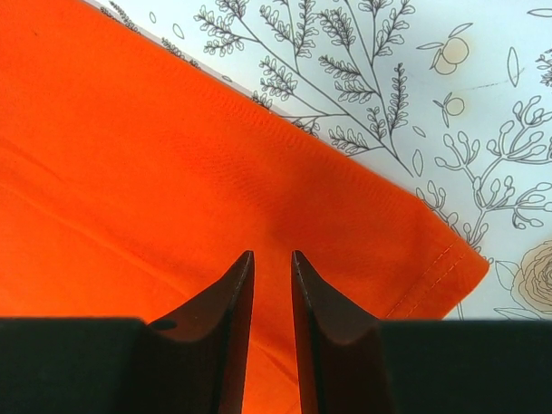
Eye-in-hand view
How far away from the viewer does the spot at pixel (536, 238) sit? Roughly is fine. Approx. 15 cm
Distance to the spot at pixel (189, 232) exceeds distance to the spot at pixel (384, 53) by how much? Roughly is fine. Approx. 4 cm
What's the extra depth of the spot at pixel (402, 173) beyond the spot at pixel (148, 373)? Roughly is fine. Approx. 11 cm
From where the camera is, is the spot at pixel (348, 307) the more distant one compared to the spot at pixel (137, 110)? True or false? False
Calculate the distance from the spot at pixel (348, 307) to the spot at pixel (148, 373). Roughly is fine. Approx. 6 cm
